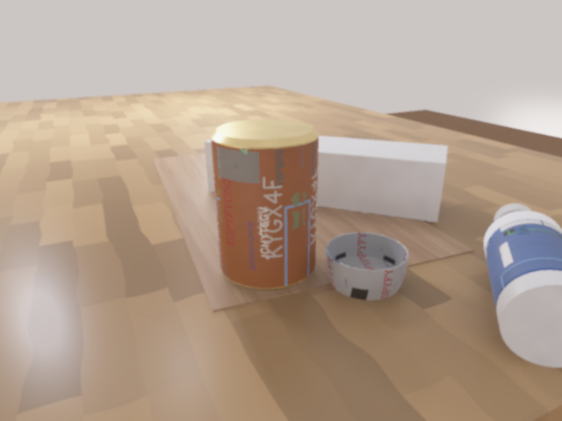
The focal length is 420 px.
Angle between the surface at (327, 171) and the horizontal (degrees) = 90°
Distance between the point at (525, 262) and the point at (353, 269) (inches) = 4.0 inches
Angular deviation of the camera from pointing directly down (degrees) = 67°
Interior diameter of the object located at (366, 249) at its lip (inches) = 2.2 inches
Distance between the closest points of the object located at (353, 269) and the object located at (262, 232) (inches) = 0.3 inches
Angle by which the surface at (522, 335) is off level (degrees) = 90°
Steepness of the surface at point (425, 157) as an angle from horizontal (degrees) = 1°
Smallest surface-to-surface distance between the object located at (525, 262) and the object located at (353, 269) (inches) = 2.1 inches
